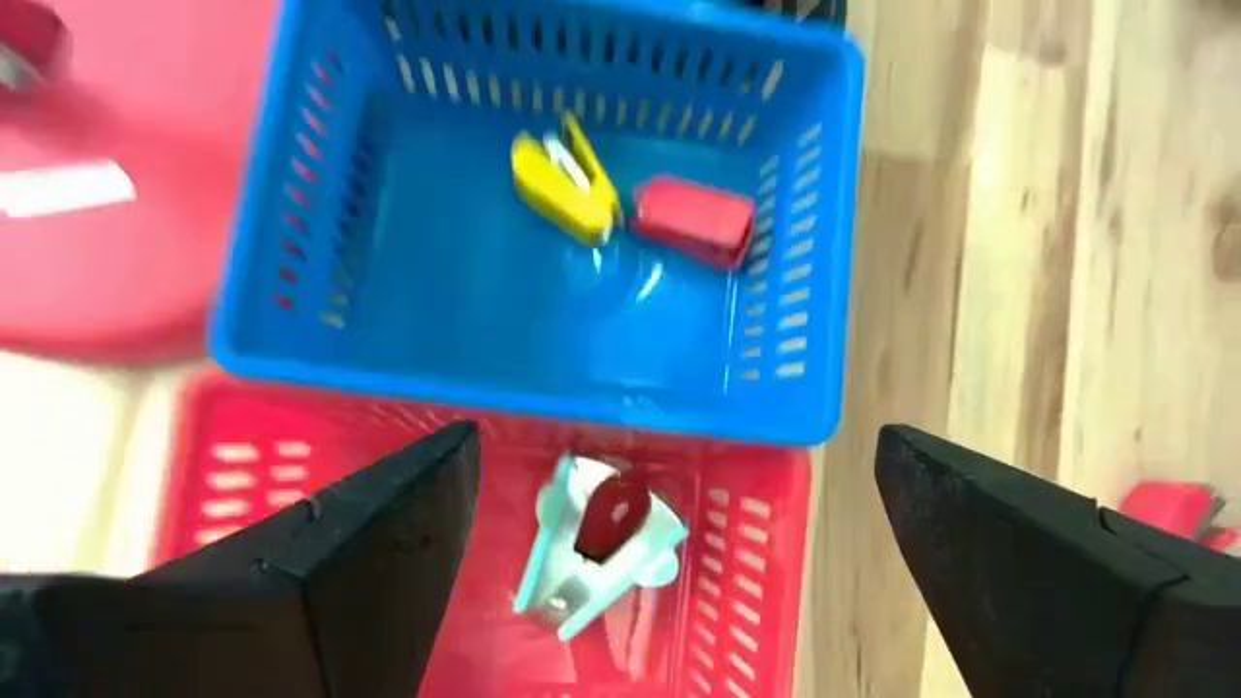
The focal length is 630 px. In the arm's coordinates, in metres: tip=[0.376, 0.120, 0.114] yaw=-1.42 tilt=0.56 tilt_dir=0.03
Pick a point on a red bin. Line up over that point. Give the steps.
Red bin: pixel (747, 584)
Spot straight below the gripper: (635, 476)
Error right in the picture ~ 0.029 m
Error up in the picture ~ -0.031 m
Picture right, in the arm's axes = (cos(yaw), sin(yaw)) = (cos(-1.42), sin(-1.42)) = (0.150, -0.989)
Picture up, in the arm's axes = (-sin(yaw), cos(yaw)) = (0.989, 0.150)
Move = error right * picture right + error up * picture up = 0.029 * (0.150, -0.989) + (-0.031) * (0.989, 0.150) = (-0.026, -0.033) m
Target = tip + move = (0.376, 0.120) + (-0.026, -0.033) = (0.350, 0.087) m
Length of the move = sqrt((-0.026)**2 + (-0.033)**2) = 0.042 m
Lined up to begin with (within 0.02 m)? 0.042 >= 0.02, so no
